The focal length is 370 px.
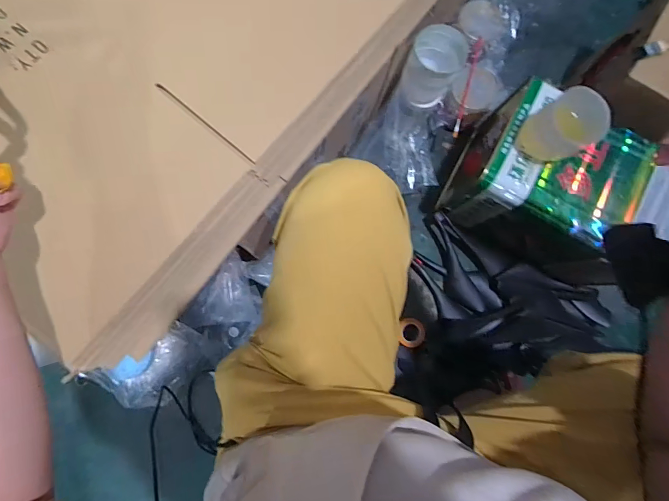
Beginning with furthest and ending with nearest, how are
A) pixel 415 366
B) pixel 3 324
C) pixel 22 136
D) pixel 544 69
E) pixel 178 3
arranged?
1. pixel 544 69
2. pixel 415 366
3. pixel 178 3
4. pixel 22 136
5. pixel 3 324

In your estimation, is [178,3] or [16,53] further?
[178,3]

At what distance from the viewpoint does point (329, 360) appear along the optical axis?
15.71 inches

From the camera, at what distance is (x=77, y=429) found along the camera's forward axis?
2.398 feet

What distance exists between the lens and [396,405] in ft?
1.358

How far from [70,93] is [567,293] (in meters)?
0.986

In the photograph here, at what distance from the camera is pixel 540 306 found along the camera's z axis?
830 mm

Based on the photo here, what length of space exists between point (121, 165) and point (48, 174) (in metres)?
0.078

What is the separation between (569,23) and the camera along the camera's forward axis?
924mm

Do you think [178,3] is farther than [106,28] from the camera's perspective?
Yes

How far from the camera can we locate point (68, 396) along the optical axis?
2.400 ft

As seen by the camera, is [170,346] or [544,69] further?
[544,69]

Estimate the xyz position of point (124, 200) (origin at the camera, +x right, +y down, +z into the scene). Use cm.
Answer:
(-25.7, -6.2, 43.7)

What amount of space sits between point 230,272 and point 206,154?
0.296 meters

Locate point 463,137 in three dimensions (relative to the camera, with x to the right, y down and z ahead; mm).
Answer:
(306, -268, 878)

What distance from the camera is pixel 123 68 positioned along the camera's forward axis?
0.433 m

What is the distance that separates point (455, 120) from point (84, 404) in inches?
38.50

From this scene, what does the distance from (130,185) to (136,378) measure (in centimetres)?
39.7

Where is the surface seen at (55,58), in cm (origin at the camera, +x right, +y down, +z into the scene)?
(-33.7, -23.2, 42.5)

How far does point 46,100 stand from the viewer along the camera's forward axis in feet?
1.359

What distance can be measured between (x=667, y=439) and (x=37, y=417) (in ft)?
1.751

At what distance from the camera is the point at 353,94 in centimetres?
50.9

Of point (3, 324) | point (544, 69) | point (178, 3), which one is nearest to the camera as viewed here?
point (3, 324)
